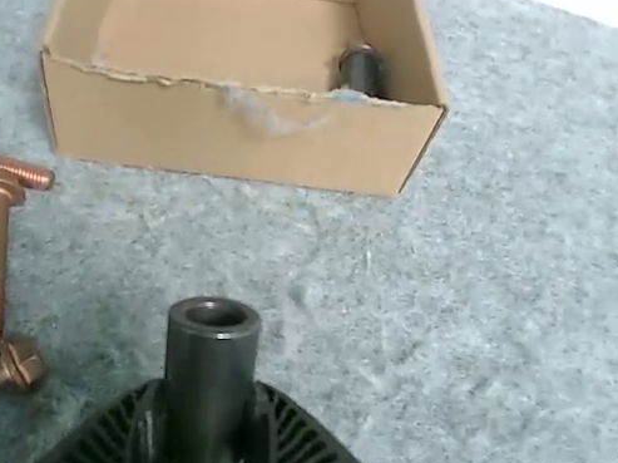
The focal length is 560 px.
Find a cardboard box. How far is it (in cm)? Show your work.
Position in the image: (204, 80)
Endpoints: (45, 91), (445, 91)
Size in pixels = 445 − 45 = 400 px
Physical size ≈ 15.5 cm
Distance from the camera = focal length × physical size / size in pixels = 560 × 15.5 / 400 = 21.7 cm
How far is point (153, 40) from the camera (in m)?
0.293
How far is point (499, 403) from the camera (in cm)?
20.8
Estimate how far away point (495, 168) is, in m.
0.279
